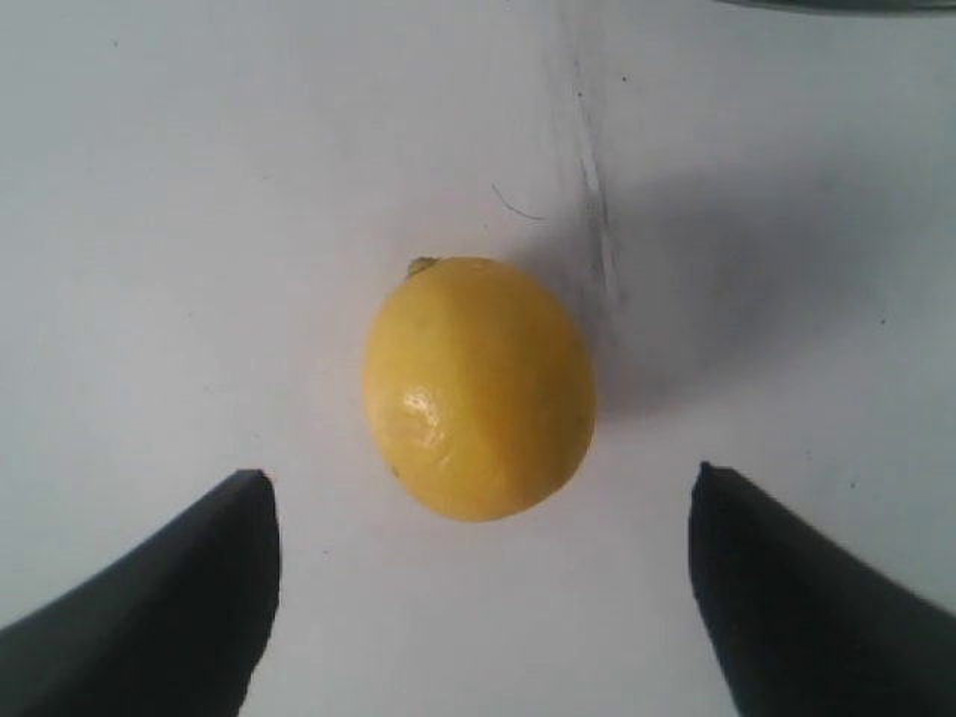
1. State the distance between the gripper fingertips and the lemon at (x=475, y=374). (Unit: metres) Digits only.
0.047
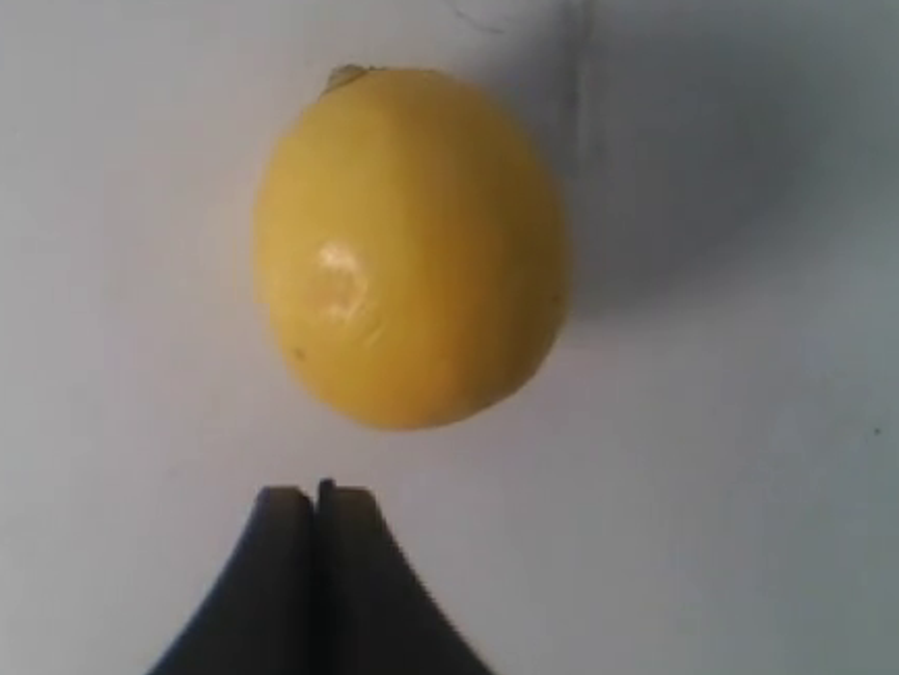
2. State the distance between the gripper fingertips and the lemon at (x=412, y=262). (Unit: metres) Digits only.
0.060
